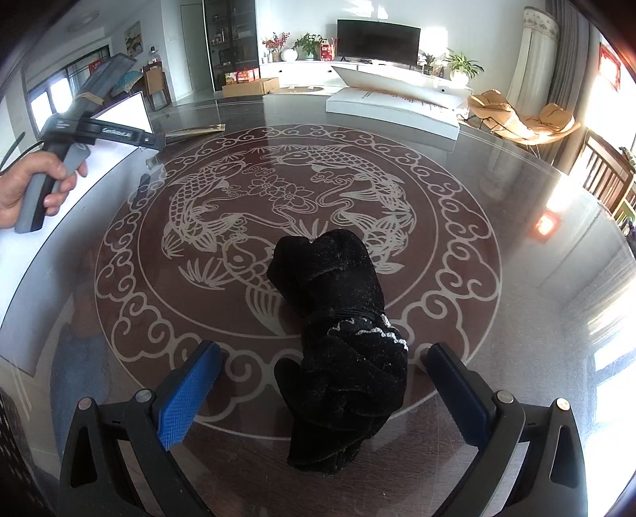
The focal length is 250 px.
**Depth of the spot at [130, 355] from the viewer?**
10.4 cm

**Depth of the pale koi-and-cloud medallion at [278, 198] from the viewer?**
18.0 cm

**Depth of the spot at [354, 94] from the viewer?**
31.5 cm

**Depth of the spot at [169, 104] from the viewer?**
279.6 cm

